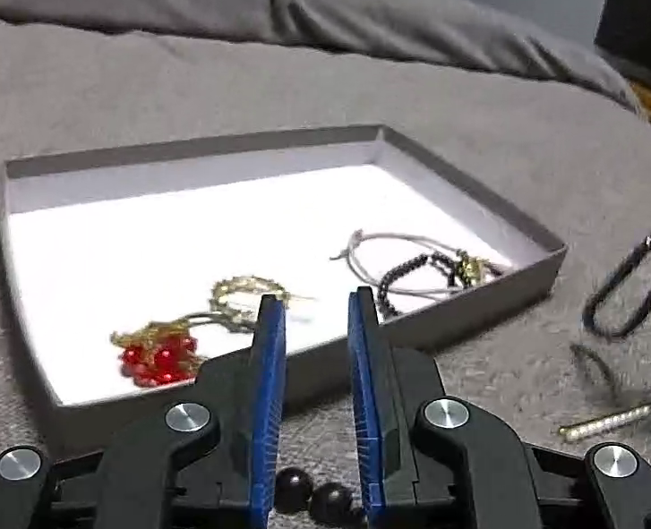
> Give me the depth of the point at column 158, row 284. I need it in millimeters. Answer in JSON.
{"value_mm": 274}
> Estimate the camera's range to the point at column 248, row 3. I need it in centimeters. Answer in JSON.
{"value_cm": 70.9}
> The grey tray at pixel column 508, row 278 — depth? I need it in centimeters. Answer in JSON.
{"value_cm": 27.7}
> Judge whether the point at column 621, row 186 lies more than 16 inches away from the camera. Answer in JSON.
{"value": true}
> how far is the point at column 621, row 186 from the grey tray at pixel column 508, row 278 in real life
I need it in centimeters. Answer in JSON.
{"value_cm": 34.0}
